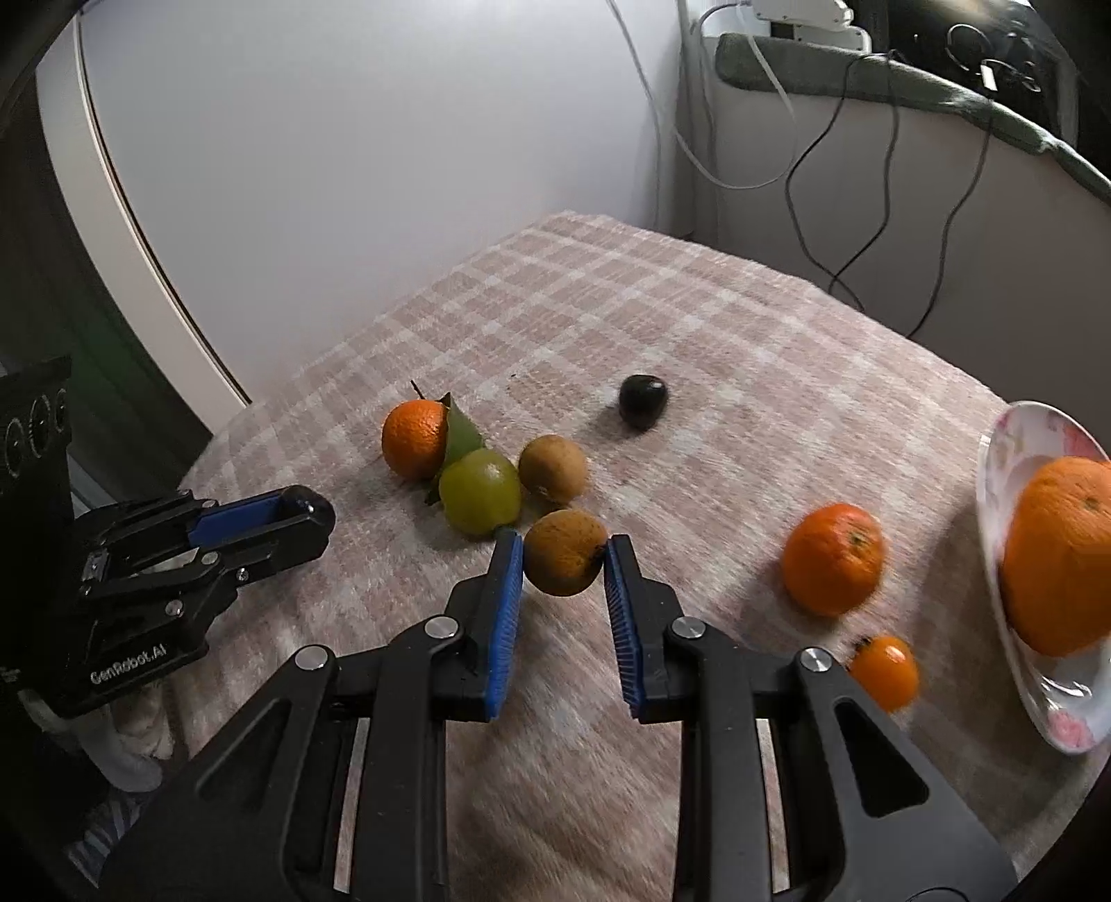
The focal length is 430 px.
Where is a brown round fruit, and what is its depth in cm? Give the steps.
Pixel: (564, 552)
Edges: (551, 595), (573, 509)
Span in the image = sqrt((573 - 551)**2 + (595 - 509)**2) = 89 px
True span ~ 2.6 cm
Depth = focal length * true span / span in the image = 430 * 2.6 / 89 = 12.6 cm
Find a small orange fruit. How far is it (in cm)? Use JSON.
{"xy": [886, 670], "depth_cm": 8.9}
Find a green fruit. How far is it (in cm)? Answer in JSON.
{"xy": [481, 493], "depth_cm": 15.6}
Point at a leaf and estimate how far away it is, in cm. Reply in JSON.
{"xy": [461, 433], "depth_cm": 17.7}
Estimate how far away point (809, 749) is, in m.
0.046
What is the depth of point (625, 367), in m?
0.220
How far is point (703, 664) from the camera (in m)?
0.067
